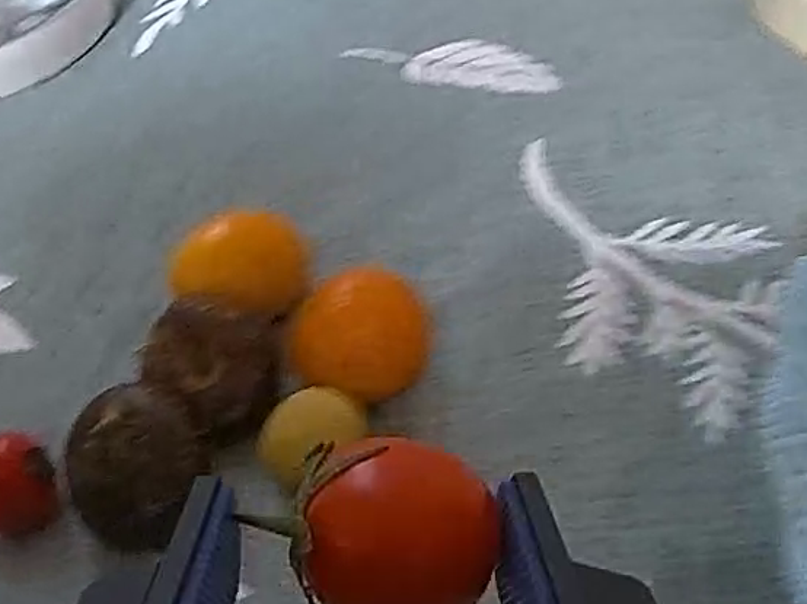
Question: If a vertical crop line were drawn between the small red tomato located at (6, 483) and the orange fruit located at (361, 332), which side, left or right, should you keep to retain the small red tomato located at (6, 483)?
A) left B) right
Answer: A) left

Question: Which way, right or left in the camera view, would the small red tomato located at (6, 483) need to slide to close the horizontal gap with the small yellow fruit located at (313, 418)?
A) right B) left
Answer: A) right

